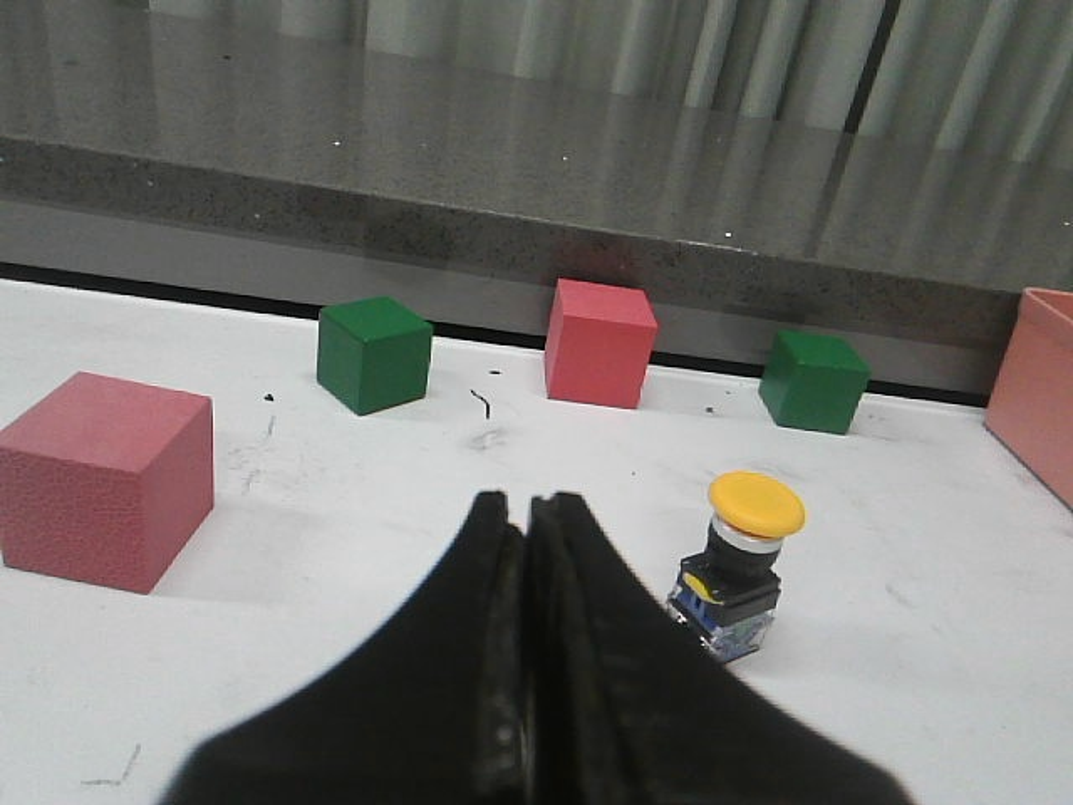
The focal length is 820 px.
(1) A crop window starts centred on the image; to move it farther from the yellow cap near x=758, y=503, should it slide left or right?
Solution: left
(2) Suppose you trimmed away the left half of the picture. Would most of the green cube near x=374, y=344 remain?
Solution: no
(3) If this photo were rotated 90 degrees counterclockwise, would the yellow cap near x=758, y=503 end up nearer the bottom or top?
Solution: top
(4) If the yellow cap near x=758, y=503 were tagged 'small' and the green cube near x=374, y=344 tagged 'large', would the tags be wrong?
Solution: no
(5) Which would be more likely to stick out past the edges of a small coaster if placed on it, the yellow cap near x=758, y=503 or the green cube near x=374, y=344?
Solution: the green cube
